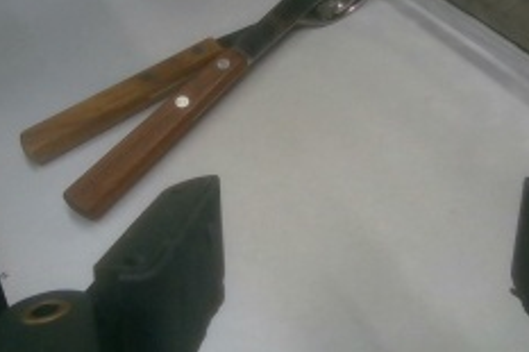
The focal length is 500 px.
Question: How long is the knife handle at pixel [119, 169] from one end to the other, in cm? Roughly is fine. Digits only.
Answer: 10

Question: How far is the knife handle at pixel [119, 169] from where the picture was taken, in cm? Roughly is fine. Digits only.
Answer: 20

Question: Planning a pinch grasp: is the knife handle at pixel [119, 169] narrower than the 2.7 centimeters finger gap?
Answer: Yep

